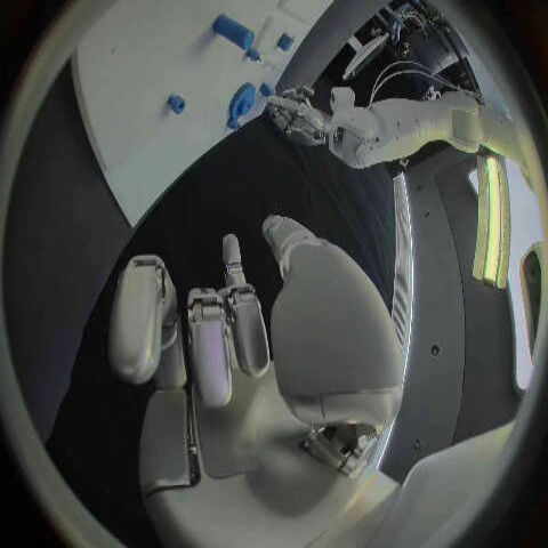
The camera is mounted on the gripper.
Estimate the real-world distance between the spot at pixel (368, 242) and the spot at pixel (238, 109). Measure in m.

1.484 meters

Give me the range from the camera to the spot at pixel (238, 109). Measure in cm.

20.9 centimeters

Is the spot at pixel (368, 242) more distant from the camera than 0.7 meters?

Yes

